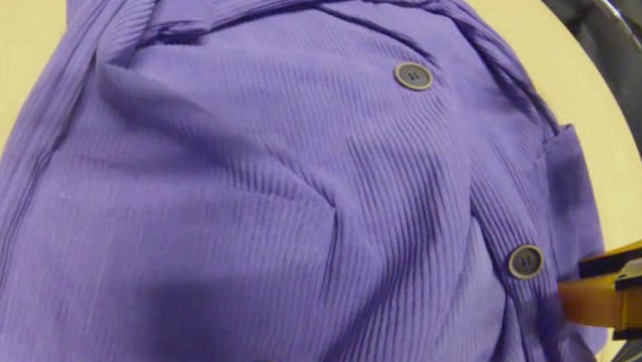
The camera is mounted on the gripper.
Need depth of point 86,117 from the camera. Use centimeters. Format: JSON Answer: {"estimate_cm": 13.4}
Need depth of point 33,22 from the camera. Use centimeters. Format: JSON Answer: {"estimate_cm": 16.2}
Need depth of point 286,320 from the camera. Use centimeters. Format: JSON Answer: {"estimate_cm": 13.8}
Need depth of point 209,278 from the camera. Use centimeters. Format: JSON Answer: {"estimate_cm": 13.1}
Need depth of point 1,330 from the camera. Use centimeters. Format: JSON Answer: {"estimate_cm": 9.1}
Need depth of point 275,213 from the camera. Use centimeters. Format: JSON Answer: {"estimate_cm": 15.1}
